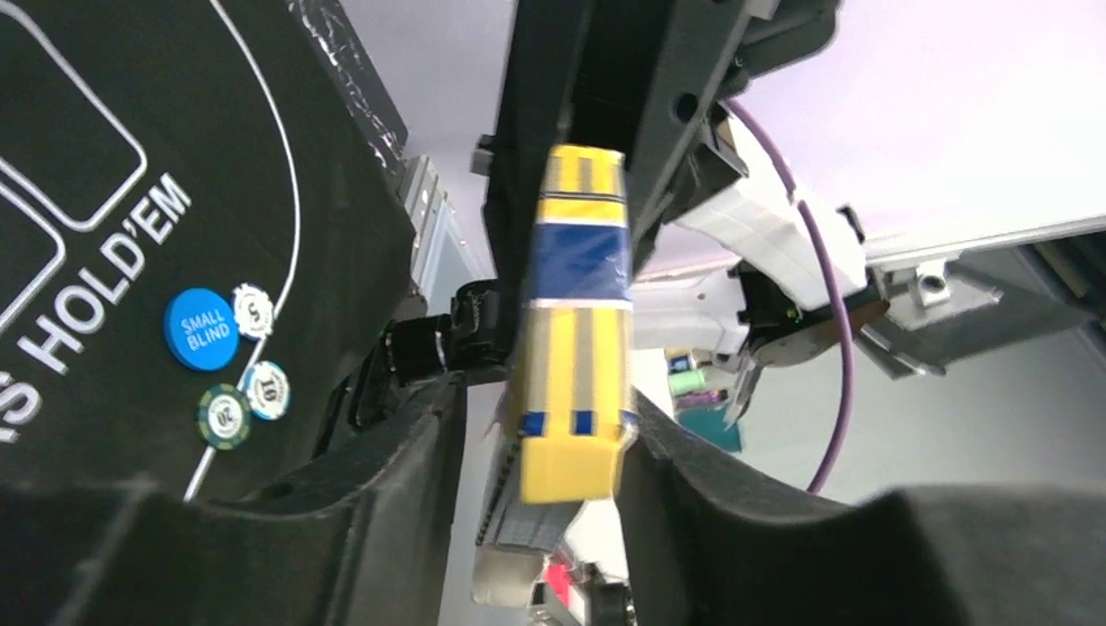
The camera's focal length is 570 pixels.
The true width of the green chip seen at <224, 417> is 34 mm.
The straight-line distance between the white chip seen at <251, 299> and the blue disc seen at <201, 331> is 52 mm.
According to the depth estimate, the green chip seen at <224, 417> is 346 mm from the camera.
